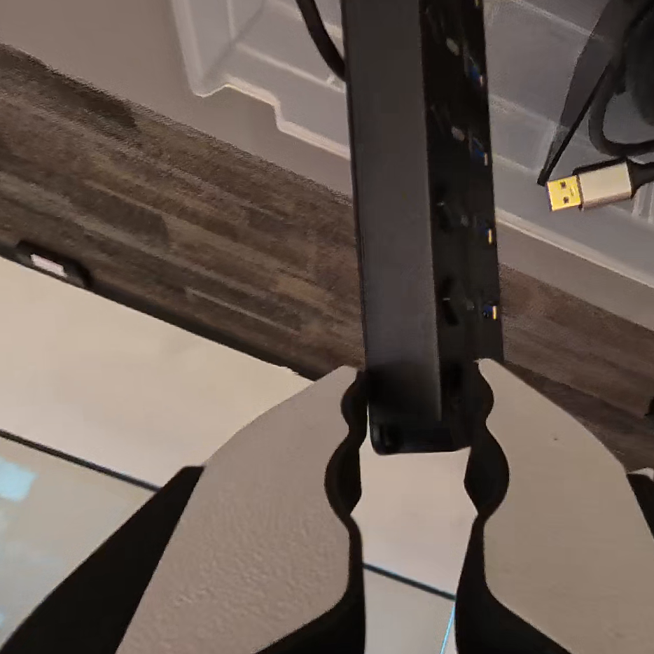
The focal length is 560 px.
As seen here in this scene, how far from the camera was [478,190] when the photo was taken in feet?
0.52

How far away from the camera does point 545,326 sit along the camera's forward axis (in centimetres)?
168.8

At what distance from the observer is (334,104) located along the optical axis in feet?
0.81

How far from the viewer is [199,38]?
0.23 m

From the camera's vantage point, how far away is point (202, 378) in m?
2.67

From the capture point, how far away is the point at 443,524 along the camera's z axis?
8.008 ft

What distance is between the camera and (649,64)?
0.17m

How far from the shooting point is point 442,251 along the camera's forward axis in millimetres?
137
